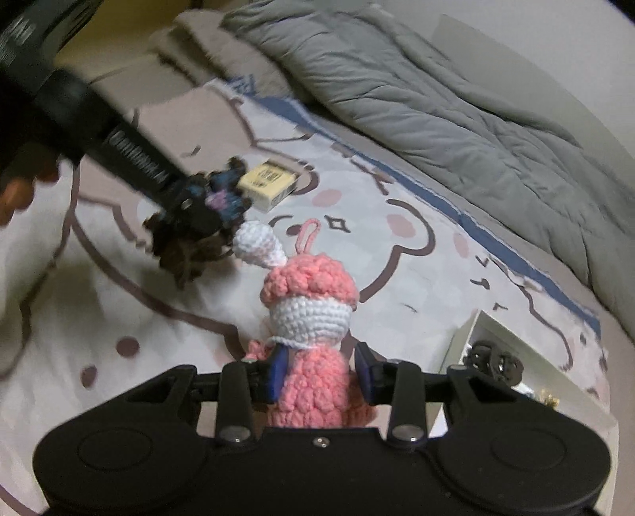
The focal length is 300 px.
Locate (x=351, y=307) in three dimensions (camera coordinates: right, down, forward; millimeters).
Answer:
(13, 15, 140)

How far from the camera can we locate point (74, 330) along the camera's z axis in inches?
7.15

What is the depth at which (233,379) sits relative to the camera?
8.0 cm

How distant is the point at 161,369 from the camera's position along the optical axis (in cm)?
19.4

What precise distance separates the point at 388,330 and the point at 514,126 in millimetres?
804

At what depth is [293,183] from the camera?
365 mm

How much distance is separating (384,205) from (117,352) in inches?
14.41

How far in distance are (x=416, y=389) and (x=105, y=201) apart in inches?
14.62

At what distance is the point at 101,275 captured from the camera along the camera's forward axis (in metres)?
0.22

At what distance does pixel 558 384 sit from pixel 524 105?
34.19 inches

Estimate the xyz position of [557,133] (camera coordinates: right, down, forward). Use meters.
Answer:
(0.747, -0.459, 0.643)

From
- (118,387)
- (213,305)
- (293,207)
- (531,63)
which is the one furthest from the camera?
(531,63)

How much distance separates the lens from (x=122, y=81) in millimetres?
478

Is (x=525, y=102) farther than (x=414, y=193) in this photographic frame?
Yes

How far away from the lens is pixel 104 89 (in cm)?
44.1

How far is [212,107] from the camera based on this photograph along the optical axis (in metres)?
0.44

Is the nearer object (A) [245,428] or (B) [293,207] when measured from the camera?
(A) [245,428]

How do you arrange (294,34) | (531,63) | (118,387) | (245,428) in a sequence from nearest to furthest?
(245,428) < (118,387) < (294,34) < (531,63)

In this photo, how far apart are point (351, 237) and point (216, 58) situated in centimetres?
54.9

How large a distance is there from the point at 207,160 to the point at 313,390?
378mm

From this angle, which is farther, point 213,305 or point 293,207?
point 293,207

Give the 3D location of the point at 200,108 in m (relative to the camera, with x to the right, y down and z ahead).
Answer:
(-0.220, -0.298, 0.430)

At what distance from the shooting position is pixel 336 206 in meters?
0.38
